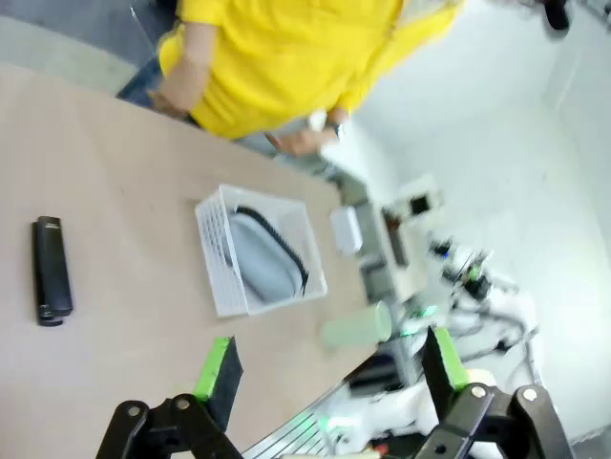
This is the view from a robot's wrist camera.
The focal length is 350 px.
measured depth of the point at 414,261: 2.30 m
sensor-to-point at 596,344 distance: 2.20 m
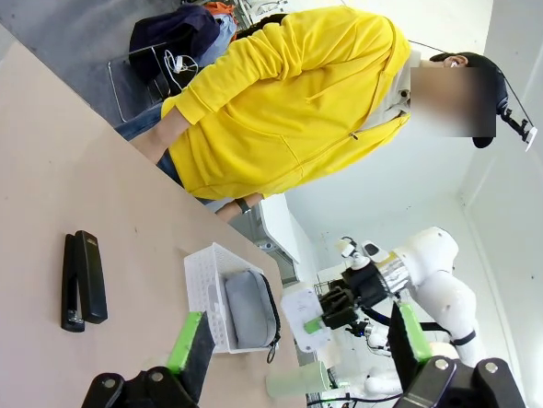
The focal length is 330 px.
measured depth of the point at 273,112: 0.75 m
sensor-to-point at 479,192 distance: 3.04 m
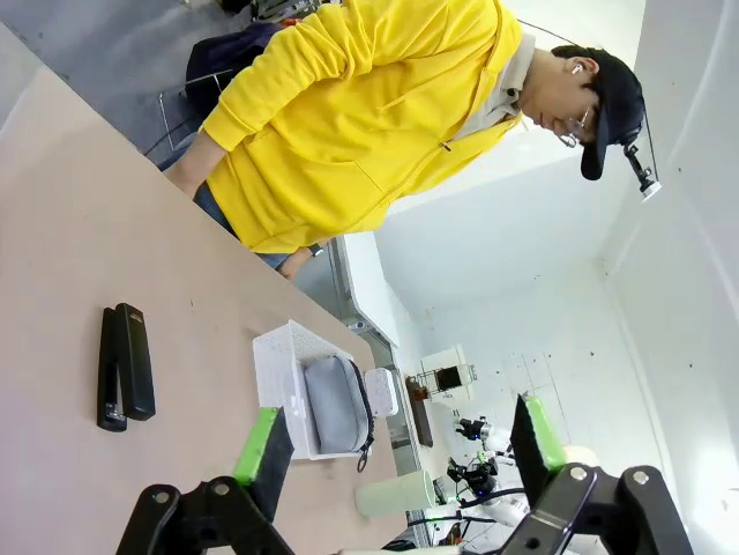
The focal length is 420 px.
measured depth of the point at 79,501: 0.26 m
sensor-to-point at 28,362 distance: 0.26 m
